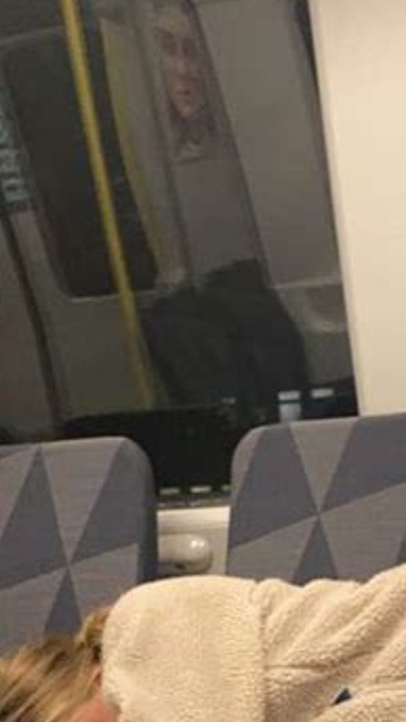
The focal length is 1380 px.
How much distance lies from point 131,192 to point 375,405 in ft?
2.71

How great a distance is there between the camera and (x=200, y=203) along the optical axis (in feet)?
9.71

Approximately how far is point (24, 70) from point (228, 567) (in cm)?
133

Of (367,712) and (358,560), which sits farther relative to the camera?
(358,560)

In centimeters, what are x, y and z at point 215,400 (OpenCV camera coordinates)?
(3, 9, 291)

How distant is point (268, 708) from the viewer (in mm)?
1881

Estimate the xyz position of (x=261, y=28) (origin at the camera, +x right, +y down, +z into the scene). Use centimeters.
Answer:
(12, -63, 279)

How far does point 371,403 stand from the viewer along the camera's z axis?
8.30 feet

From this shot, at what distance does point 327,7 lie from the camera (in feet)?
8.27

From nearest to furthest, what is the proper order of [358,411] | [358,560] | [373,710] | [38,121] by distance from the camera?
[373,710], [358,560], [358,411], [38,121]

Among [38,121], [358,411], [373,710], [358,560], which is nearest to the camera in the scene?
[373,710]

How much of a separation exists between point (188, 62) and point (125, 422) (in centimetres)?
75

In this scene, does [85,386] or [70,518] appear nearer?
[70,518]

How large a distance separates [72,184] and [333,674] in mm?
1545

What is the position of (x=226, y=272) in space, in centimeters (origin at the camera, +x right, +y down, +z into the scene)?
(5, -18, 292)

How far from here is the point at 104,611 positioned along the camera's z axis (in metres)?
2.13

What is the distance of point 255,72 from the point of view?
283cm

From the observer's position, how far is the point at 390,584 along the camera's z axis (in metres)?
1.92

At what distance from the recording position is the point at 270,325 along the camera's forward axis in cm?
285

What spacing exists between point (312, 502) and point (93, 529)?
1.36ft

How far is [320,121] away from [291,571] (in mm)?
945

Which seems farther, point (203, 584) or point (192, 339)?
point (192, 339)

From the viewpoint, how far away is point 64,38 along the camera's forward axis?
307cm
